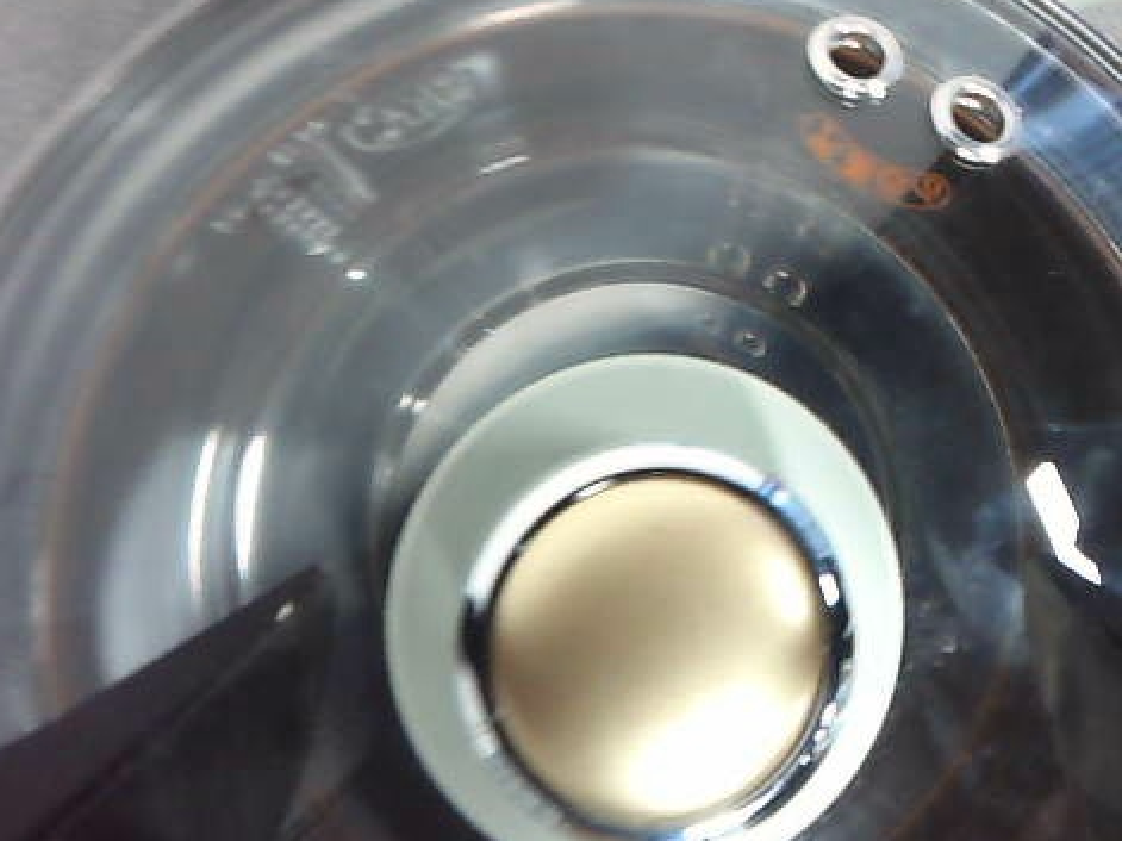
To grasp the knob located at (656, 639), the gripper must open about 4cm.
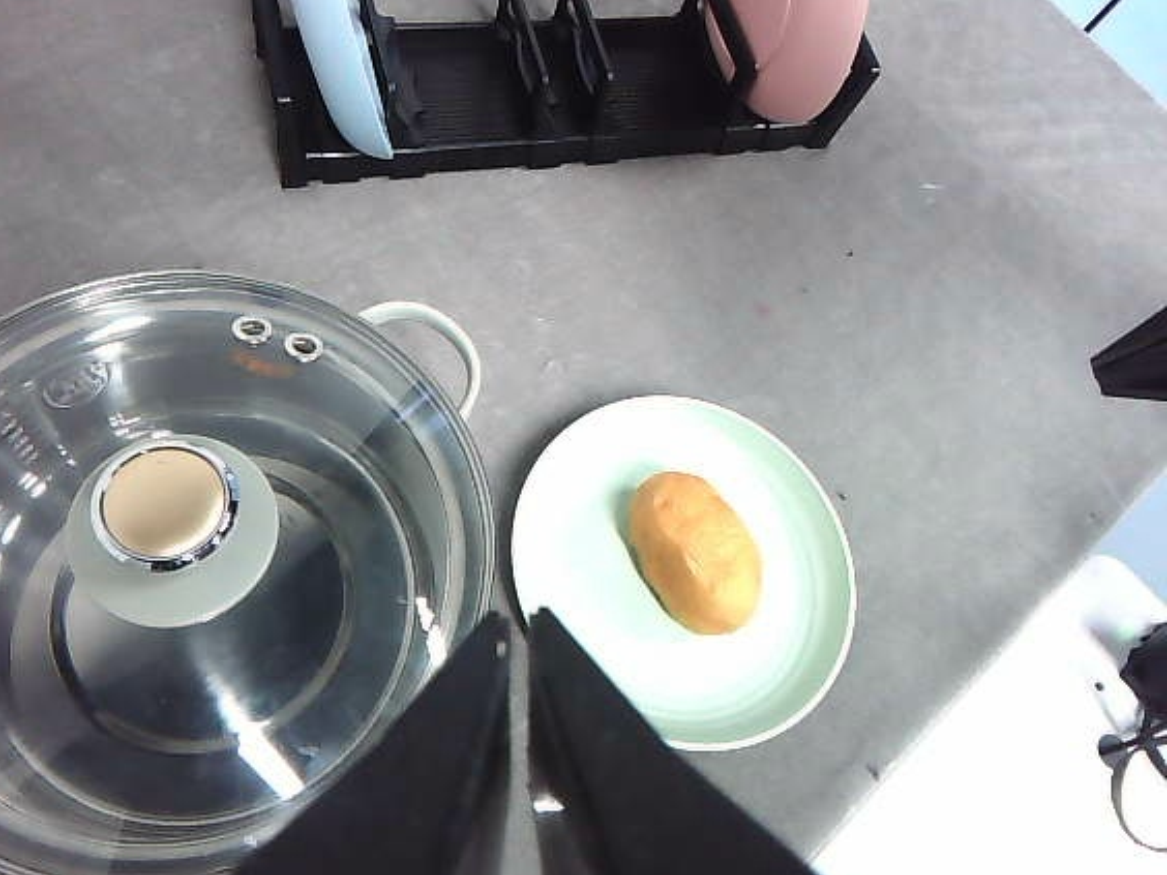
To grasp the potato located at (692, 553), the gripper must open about 7cm.
